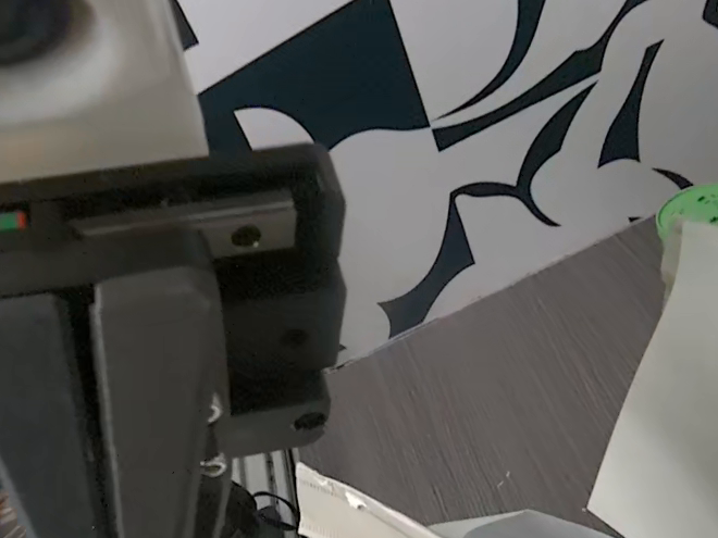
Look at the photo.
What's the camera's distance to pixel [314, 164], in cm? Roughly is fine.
Roughly 15 cm from the viewpoint.

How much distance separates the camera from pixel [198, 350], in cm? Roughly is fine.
It's 12 cm away.

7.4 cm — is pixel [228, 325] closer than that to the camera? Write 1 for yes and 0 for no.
0

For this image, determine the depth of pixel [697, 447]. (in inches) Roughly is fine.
I'd estimate 13 in.

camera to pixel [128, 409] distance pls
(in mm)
It's 114 mm away.

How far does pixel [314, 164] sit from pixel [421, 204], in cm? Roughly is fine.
66 cm

